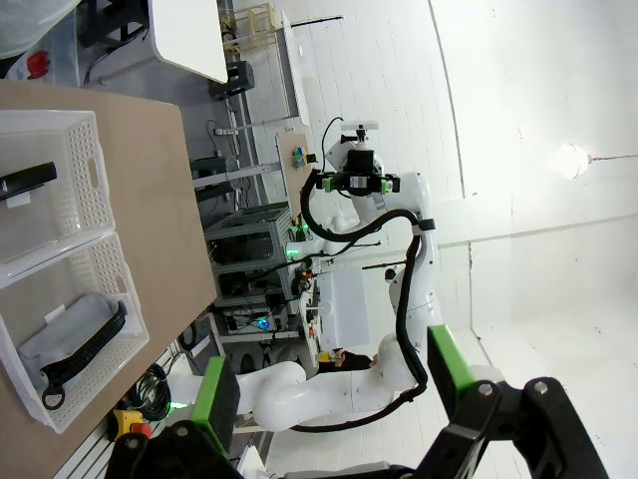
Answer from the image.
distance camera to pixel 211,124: 329.6cm.
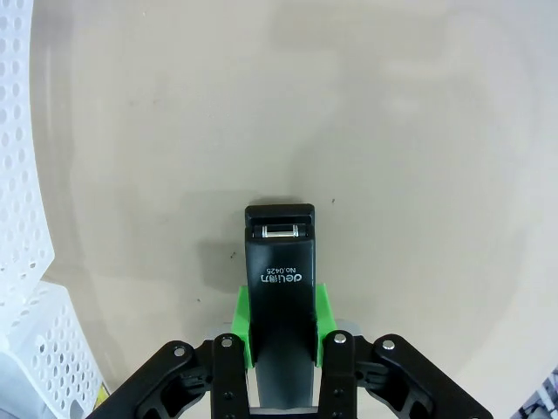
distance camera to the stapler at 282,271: 12.5cm.
